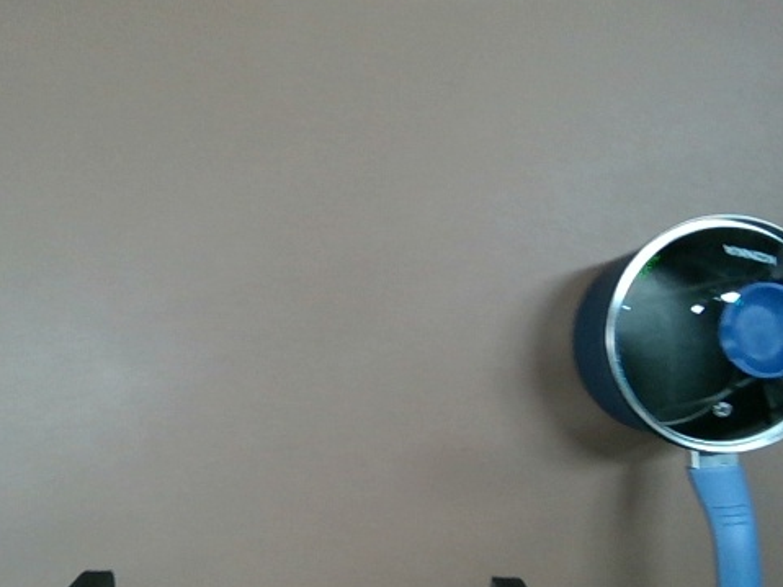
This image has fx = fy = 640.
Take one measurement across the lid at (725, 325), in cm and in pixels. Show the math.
Real size ~ 16.6 cm
Endpoints: (725, 216), (725, 450)
Size in pixels = 450 - 216 = 234 px
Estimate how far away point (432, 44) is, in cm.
53.4
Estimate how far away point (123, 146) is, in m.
0.536
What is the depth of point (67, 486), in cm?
54.1
